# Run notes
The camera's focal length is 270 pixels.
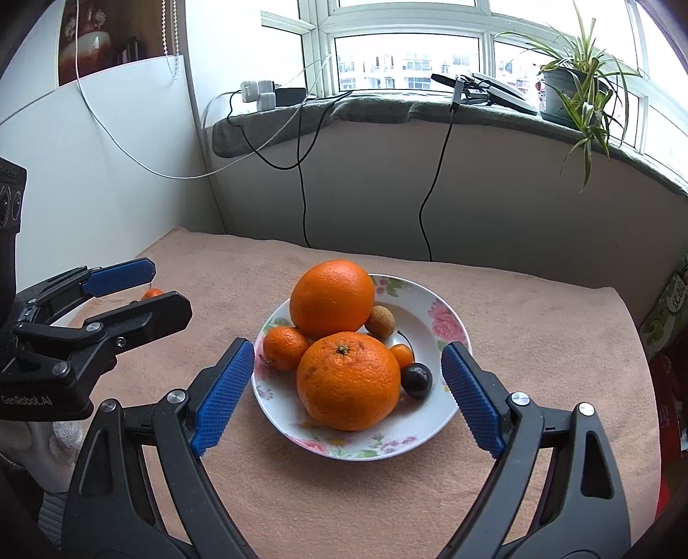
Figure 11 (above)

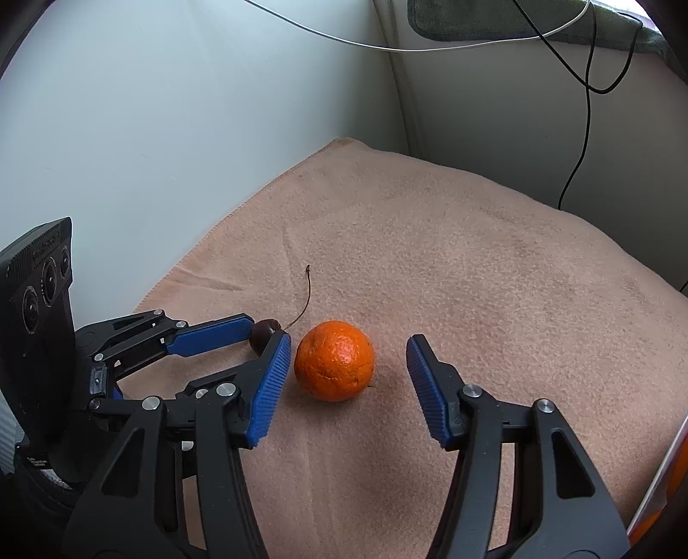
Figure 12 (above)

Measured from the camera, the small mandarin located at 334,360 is 4.3 inches away.
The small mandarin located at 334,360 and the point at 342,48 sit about 13.0 inches from each other.
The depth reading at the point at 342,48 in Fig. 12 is 9.2 inches.
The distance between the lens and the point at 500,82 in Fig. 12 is 8.1 inches.
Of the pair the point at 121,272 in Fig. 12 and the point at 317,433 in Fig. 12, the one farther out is the point at 121,272 in Fig. 12.
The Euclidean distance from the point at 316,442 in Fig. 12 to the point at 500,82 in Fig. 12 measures 14.6 inches.
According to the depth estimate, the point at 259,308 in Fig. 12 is 7.0 inches from the camera.
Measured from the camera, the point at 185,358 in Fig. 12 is 6.6 inches away.
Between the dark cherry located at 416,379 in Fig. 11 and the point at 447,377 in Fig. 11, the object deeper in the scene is the dark cherry located at 416,379 in Fig. 11.
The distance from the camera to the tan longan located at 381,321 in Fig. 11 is 9.0 inches.
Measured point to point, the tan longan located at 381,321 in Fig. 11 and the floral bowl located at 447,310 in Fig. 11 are 2.4 inches apart.
